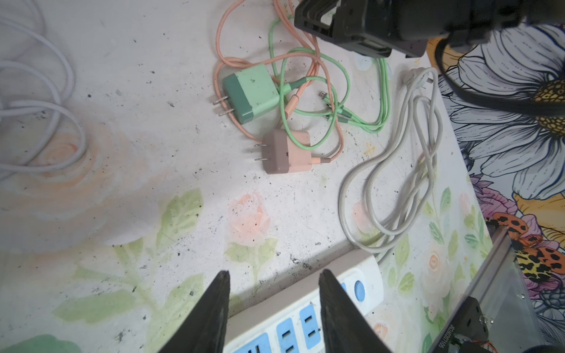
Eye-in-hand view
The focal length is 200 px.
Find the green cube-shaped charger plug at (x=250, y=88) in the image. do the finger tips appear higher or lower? lower
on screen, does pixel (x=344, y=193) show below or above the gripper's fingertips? above
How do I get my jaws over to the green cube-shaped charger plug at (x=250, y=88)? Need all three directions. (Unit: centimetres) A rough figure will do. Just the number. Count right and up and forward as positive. [-2, +7, +14]
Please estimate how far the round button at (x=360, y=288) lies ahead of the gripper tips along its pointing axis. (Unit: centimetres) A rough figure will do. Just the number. 7
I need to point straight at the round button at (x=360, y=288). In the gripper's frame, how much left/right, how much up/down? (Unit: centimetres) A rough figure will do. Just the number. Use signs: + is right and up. [+9, -11]
